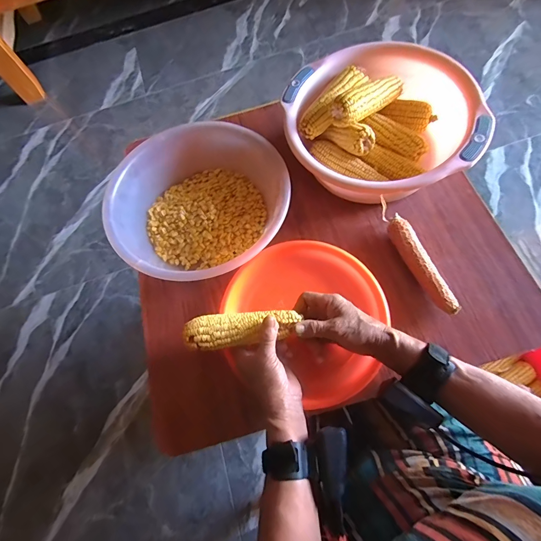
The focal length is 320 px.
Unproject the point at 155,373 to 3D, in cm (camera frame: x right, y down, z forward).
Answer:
(-16.1, 14.4, 45.1)

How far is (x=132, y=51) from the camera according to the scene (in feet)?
4.754

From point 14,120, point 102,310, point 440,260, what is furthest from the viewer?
point 14,120

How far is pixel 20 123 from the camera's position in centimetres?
131.0

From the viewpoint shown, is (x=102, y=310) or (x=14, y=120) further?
(x=14, y=120)

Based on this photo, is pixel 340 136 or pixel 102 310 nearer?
pixel 340 136

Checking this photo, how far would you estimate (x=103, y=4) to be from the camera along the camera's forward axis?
157.2cm

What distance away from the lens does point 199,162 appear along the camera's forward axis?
1.961ft

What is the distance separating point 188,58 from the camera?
1471 millimetres

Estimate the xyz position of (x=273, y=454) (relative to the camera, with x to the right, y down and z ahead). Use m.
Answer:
(0.004, 0.205, 0.358)

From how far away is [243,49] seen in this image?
1.430 meters

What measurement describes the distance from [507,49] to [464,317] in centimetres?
164.0

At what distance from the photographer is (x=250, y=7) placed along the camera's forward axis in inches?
61.67

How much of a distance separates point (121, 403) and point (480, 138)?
99.5cm

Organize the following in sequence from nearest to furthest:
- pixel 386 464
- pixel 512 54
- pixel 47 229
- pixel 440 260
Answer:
pixel 386 464 → pixel 440 260 → pixel 47 229 → pixel 512 54

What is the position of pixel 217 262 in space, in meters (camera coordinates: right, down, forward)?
(-0.087, -0.013, 0.531)

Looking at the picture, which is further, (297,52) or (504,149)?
(297,52)

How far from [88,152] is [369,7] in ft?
4.630

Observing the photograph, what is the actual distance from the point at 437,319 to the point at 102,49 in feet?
5.984

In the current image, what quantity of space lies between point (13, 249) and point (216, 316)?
1054 mm

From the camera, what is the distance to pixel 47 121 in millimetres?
1390

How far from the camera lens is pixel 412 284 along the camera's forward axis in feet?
1.598

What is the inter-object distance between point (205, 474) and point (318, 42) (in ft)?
5.583
